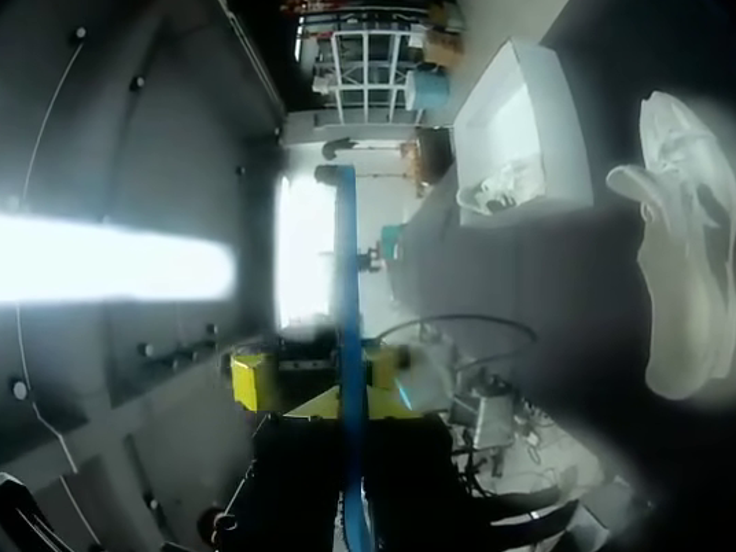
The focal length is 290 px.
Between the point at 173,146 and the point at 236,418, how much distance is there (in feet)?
13.01

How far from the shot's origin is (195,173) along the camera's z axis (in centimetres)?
273.8

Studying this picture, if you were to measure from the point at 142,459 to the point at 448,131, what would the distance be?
11.675ft

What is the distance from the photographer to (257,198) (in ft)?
15.17

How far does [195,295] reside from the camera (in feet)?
9.93

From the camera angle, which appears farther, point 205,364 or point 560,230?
point 205,364

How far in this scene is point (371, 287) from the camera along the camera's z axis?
4.31 m

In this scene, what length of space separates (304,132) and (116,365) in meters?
4.56

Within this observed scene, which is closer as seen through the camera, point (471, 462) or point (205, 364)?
point (471, 462)

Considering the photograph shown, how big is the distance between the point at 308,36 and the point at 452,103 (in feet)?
6.01

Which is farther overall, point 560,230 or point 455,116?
point 455,116

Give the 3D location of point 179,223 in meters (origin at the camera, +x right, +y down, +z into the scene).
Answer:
(-2.031, -0.581, 2.618)

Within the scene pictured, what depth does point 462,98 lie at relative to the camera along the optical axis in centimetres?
259.4

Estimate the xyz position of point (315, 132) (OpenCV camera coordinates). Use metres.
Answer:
(-0.913, -2.535, 4.614)

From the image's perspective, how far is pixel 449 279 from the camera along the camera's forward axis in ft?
3.74

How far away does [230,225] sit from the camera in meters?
3.80

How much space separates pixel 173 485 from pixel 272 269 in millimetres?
3613

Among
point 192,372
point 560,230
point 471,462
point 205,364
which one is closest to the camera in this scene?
point 560,230

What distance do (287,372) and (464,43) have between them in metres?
3.36

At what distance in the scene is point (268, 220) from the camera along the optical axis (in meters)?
4.64

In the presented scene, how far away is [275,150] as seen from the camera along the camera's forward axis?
4.64 meters

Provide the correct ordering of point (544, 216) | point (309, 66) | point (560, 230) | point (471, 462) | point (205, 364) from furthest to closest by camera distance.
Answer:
point (309, 66) > point (205, 364) > point (471, 462) > point (544, 216) > point (560, 230)

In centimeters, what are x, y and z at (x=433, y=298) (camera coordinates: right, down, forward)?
(33.1, 11.4, 144.5)
